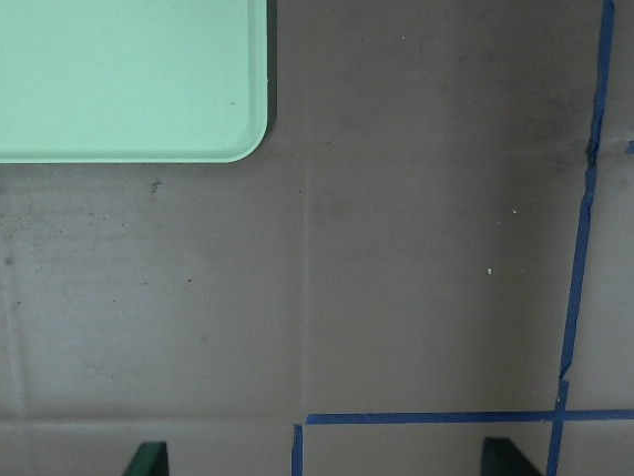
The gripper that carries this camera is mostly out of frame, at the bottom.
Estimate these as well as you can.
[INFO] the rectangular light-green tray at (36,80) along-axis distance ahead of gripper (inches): 9.5
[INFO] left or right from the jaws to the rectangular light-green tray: left
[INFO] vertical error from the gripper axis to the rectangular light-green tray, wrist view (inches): 6.9 up
